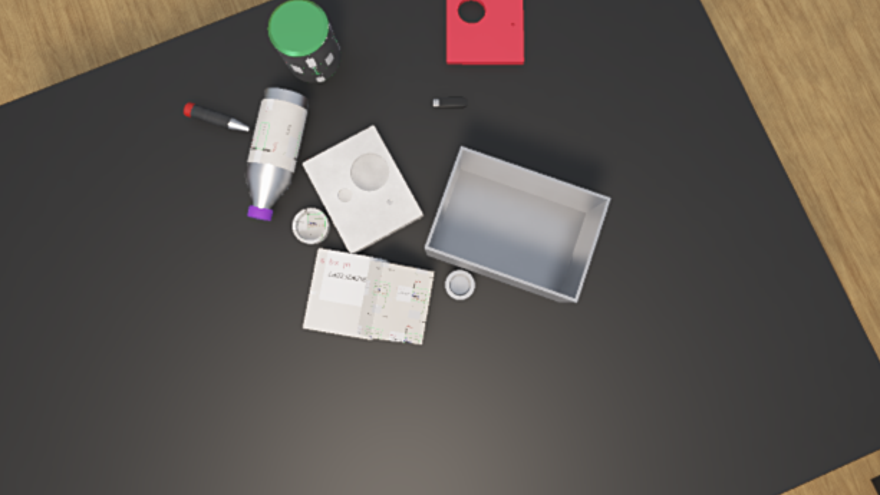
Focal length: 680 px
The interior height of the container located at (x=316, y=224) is 1.6 centimetres.
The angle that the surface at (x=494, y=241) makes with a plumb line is 90°.
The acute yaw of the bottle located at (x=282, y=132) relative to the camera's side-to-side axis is 79°.
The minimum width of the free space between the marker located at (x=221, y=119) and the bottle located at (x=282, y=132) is 1.3 centimetres.
